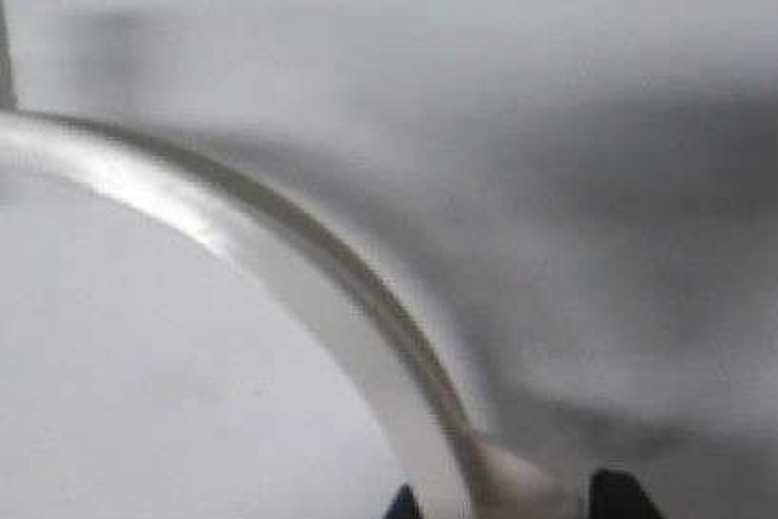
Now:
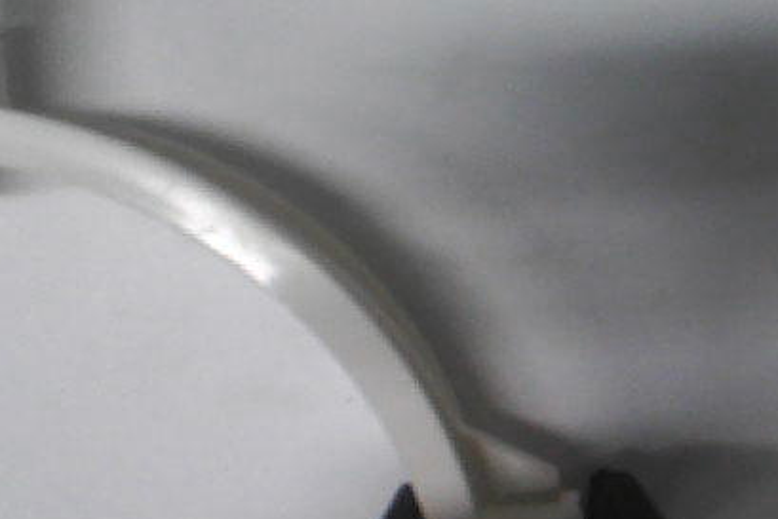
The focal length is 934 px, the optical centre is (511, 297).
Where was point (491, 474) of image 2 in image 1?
moved
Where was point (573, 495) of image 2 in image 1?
on the gripper
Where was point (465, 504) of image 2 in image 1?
moved
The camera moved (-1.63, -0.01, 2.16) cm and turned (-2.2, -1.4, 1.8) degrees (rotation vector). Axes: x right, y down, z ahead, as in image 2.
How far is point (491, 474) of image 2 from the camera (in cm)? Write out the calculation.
Same point in image 1: it moved, so can't triangulate
Estimated depth ~ 10.4 cm
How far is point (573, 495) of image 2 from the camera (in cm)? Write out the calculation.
Same point in image 1: it moves with the camera, so can't triangulate
Estimated depth ~ 11.0 cm
